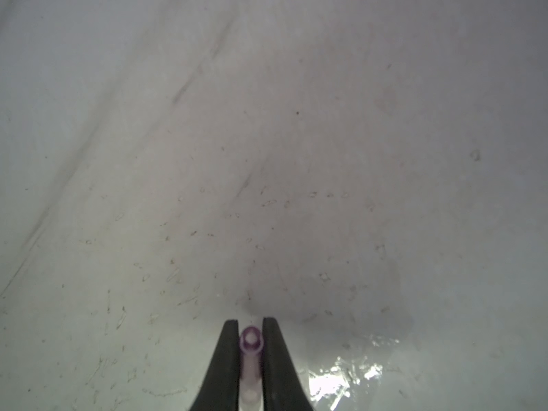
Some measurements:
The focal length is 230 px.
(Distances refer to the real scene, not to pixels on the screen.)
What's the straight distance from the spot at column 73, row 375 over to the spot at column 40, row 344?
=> 26 mm.
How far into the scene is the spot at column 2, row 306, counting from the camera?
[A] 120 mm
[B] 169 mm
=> [A]
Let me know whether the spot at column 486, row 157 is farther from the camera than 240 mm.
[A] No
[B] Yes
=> [A]
